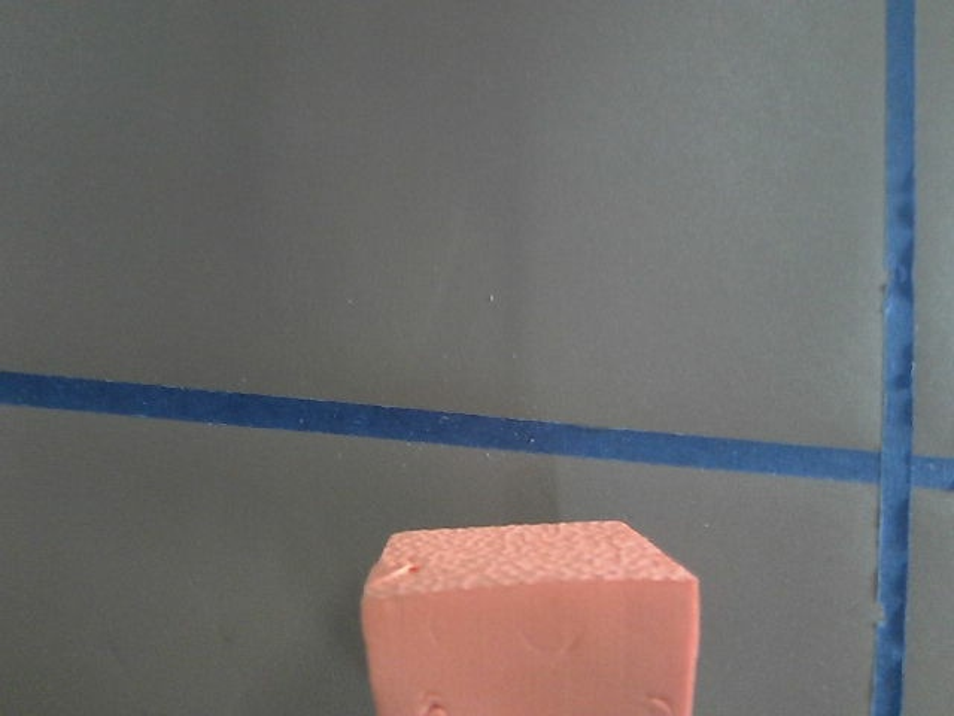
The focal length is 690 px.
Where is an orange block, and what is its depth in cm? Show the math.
Pixel: (517, 619)
Opposite edges: (362, 619), (698, 619)
Size in pixels = 698 − 362 = 336 px
Actual size ≈ 6.5 cm
Depth = focal length × actual size / size in pixels = 690 × 6.5 / 336 = 13.3 cm
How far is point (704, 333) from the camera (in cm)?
21.6
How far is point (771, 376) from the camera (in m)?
0.216
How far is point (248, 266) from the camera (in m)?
0.212
